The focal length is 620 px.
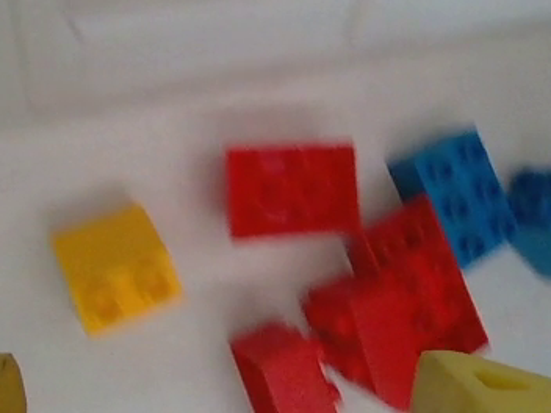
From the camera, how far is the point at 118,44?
16.7cm

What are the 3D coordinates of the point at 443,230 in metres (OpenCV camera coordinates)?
(0.062, 0.009, 0.239)

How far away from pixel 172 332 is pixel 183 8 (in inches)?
4.41

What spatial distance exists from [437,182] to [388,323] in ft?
0.186

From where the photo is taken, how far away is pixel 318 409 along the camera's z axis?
0.679 feet

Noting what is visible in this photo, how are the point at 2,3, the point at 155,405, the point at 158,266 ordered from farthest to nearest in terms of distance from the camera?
the point at 155,405
the point at 158,266
the point at 2,3

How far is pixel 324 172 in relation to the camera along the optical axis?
216mm

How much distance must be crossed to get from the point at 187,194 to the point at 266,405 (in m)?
0.076

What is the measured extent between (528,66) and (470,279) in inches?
3.83

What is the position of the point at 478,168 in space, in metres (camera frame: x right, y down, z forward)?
(0.077, -0.015, 0.245)

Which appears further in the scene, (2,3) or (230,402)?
(230,402)

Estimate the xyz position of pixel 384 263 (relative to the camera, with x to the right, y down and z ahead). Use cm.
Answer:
(3.9, 2.0, 23.0)

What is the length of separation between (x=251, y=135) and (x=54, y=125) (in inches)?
2.81

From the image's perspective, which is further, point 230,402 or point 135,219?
point 230,402

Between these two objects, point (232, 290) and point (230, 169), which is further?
point (232, 290)

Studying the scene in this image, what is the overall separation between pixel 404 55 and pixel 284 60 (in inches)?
2.95

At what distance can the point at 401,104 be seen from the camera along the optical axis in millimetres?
254

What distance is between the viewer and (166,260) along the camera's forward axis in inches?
7.41

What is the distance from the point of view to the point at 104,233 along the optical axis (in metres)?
0.191

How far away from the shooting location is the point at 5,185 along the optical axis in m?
0.194

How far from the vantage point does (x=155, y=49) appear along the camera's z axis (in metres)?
0.174

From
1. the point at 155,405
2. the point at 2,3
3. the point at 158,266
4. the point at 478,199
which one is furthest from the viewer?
the point at 478,199

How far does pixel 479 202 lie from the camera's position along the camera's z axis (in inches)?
9.66
